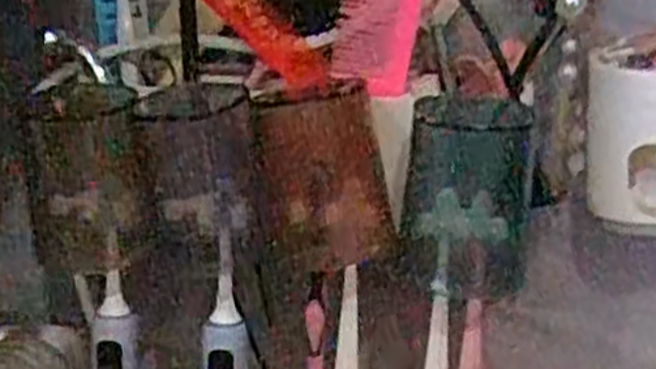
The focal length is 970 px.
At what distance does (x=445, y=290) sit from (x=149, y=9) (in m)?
0.265

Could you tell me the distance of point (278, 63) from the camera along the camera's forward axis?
1.826ft

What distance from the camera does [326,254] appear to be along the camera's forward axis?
550 mm

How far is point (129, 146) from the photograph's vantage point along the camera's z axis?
1.730ft

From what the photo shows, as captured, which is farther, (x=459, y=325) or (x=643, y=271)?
(x=643, y=271)

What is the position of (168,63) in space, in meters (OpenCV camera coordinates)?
(-0.097, -0.074, 0.589)

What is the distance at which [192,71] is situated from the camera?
58.9 cm

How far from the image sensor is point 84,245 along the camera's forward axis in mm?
551

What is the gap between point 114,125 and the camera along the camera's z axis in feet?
1.703

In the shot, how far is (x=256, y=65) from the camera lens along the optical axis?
0.562 metres

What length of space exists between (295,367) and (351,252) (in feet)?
0.285

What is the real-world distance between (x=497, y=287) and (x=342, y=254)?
0.300 feet

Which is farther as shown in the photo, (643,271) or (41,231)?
(643,271)

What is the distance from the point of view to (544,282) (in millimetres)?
597

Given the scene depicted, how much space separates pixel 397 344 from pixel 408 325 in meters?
0.016

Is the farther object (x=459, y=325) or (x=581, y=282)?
(x=581, y=282)

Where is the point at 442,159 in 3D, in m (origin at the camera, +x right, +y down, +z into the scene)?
(0.066, -0.014, 0.556)

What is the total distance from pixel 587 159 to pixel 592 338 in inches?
4.68

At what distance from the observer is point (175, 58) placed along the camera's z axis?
0.590 metres

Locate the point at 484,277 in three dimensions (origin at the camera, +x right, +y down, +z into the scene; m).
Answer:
(0.082, 0.049, 0.511)

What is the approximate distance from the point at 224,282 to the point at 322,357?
0.070m
